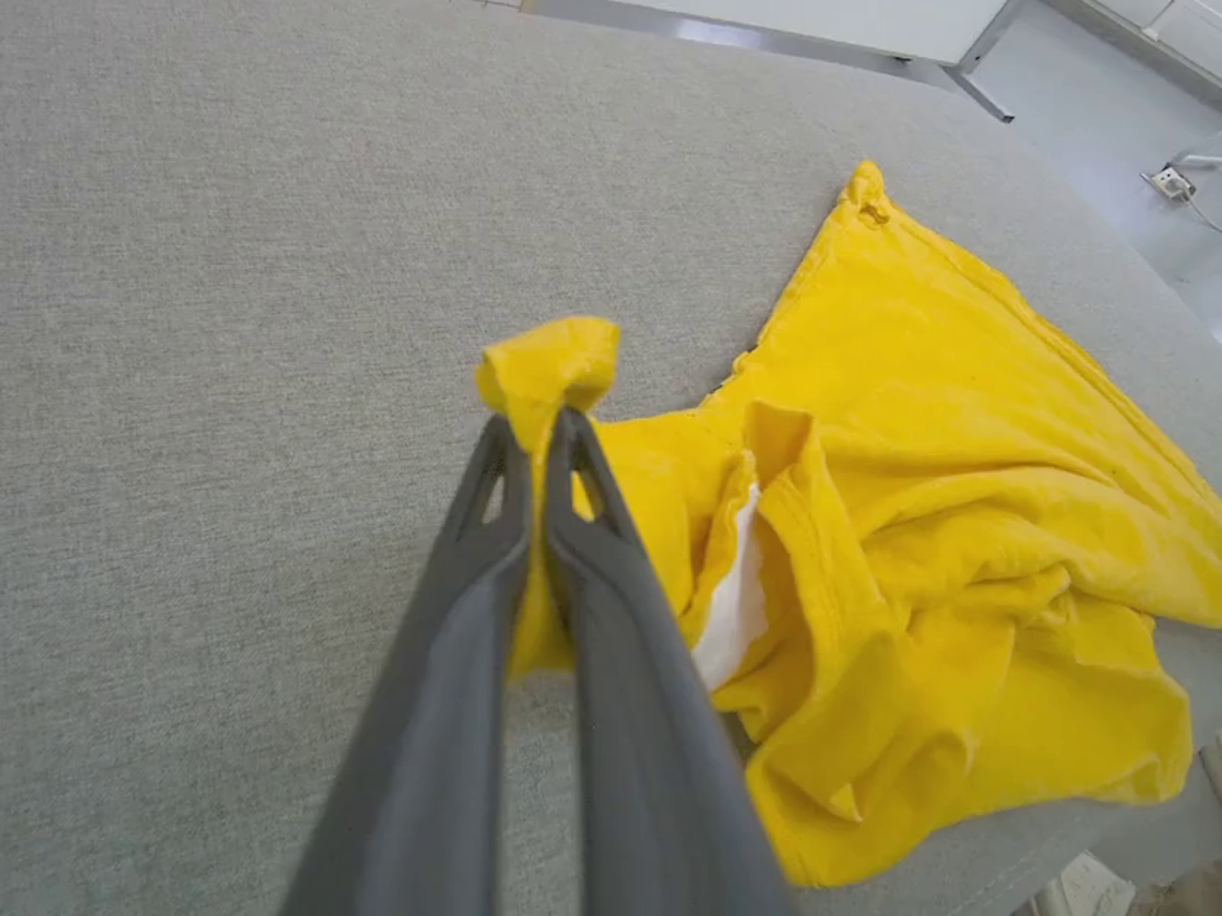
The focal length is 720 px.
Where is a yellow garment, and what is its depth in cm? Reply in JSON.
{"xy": [987, 521], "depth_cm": 24.3}
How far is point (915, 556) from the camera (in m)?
0.234
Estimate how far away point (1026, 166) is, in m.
0.559
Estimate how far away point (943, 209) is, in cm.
44.3
